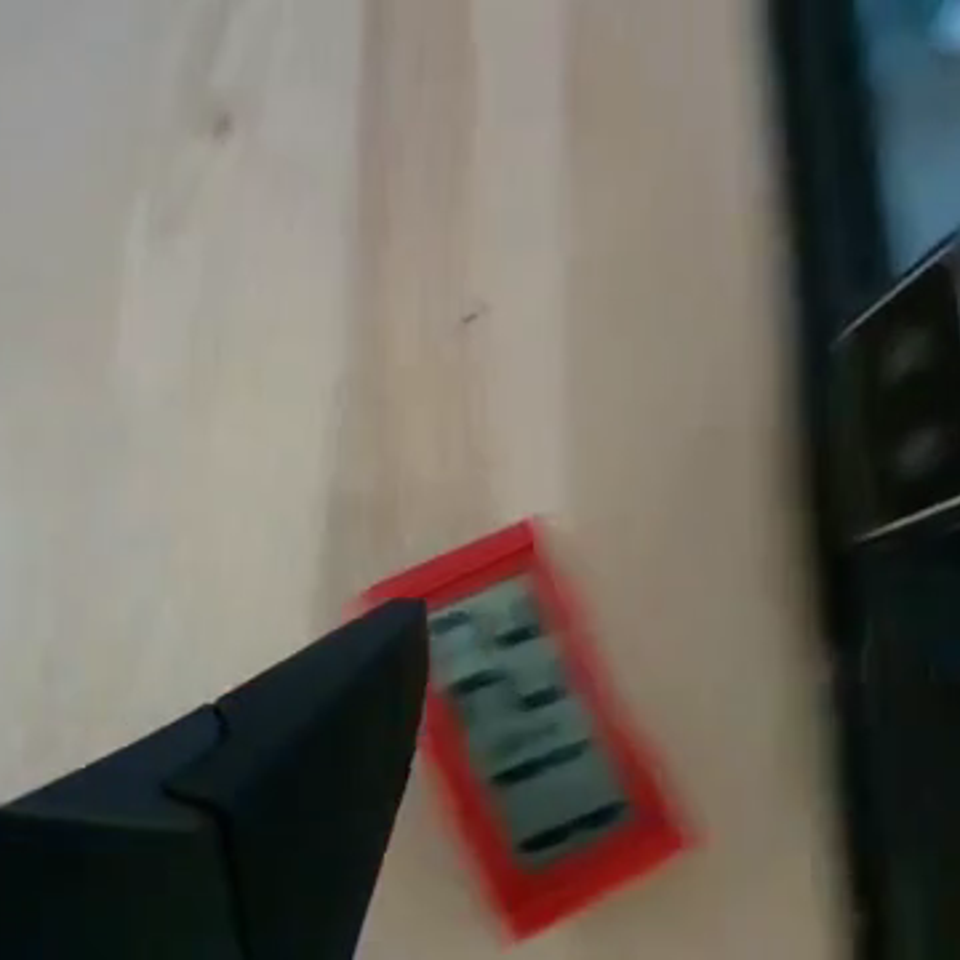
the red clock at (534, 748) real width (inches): 1.2
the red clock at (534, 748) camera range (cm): 14.5
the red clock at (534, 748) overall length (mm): 61
